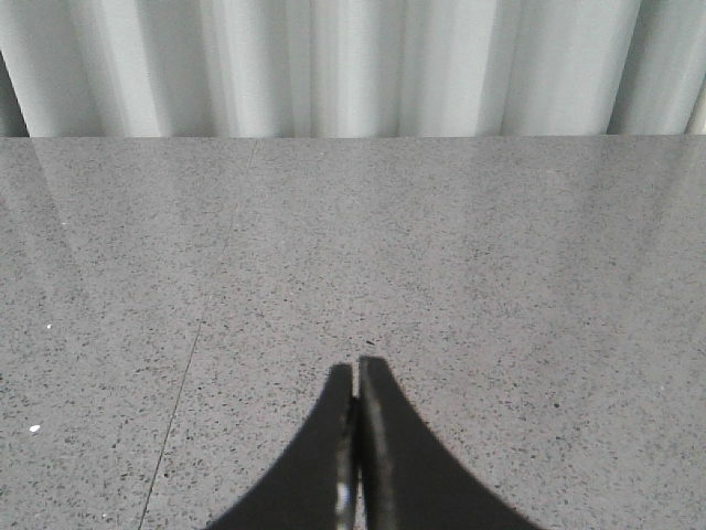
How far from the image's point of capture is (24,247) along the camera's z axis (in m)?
0.48

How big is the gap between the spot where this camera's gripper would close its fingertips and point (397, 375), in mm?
249

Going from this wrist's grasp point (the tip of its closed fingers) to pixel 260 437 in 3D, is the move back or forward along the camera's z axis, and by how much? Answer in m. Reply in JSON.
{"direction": "forward", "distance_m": 0.203}

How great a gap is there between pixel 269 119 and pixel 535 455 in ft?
1.64

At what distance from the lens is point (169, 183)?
57.2cm

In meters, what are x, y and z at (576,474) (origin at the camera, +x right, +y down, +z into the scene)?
(0.125, 0.123, 0.303)

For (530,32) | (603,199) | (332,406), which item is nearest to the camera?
(332,406)

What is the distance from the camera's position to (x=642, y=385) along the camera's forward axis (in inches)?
13.95

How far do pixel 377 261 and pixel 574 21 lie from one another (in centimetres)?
39.1

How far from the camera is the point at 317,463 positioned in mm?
76

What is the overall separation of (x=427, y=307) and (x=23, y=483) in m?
0.28

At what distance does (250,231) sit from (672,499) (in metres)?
0.37

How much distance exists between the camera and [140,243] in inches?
18.97

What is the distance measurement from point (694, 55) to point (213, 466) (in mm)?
685

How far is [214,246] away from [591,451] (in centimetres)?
32.8

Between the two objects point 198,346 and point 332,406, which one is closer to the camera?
point 332,406

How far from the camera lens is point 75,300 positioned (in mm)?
419

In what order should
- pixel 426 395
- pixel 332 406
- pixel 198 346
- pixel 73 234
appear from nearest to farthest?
pixel 332 406 < pixel 426 395 < pixel 198 346 < pixel 73 234

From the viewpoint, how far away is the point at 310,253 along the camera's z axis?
1.549 feet

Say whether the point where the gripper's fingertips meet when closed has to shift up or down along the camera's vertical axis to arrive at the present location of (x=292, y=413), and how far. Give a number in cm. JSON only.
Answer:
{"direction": "down", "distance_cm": 6.7}

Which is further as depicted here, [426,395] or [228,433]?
[426,395]

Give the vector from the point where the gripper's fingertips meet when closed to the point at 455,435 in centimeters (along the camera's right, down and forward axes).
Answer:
(5.9, 7.6, 20.6)

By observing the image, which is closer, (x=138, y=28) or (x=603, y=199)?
(x=603, y=199)

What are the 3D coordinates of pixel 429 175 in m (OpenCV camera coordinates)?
(0.088, -0.084, 0.594)

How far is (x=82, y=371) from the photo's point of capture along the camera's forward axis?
0.36 m

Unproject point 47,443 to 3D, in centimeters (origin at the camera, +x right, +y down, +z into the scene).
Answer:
(-17.4, 11.0, 31.6)

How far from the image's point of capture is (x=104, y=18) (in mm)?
600
